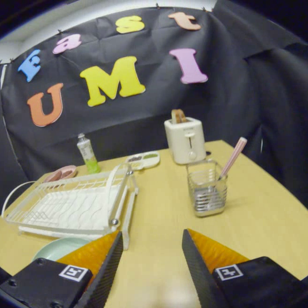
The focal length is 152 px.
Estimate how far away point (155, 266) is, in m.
0.20
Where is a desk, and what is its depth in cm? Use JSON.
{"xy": [159, 226], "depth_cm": 30.4}
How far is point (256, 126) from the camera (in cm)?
78.1
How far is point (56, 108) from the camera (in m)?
0.72
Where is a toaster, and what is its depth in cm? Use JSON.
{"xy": [185, 139], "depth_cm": 52.0}
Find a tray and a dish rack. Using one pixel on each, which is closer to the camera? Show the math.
Tray: pixel (143, 160), depth ≈ 68.1 cm
Dish rack: pixel (70, 205), depth ≈ 42.6 cm
Compare the depths: 42.6 < 68.1
Answer: dish rack
